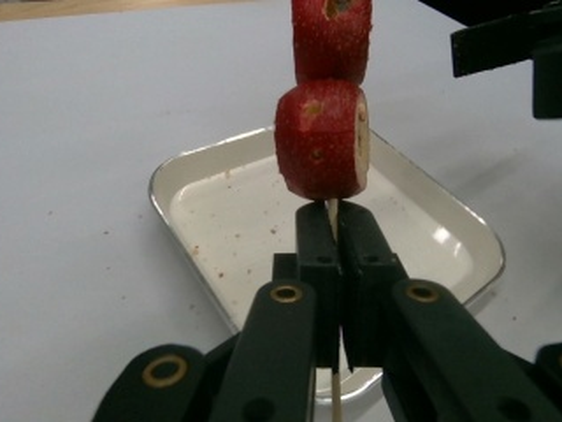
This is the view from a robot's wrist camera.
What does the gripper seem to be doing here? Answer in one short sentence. It is holding a stick with pieces of food threaded onto it.
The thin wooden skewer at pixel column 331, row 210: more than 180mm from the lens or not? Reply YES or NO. NO
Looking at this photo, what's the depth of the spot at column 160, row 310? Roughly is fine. 170mm
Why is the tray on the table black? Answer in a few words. It isn't black; it's white.
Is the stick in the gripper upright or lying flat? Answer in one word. Upright
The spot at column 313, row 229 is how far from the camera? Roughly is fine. 90mm
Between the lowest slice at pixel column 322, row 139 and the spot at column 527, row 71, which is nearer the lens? the lowest slice at pixel column 322, row 139
